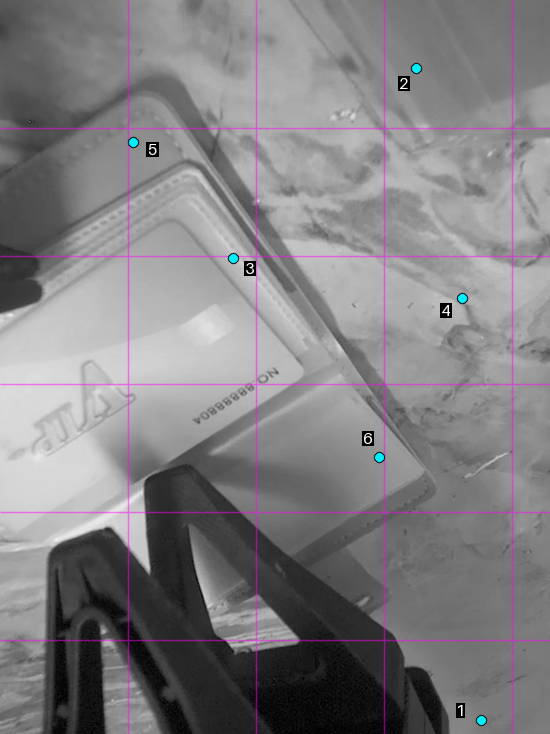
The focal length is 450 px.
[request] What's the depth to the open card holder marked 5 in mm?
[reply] 87mm
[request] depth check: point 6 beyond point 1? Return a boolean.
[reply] false
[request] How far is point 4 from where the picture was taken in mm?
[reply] 136mm
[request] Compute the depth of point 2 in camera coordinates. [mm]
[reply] 82mm
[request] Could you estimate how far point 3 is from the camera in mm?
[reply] 105mm
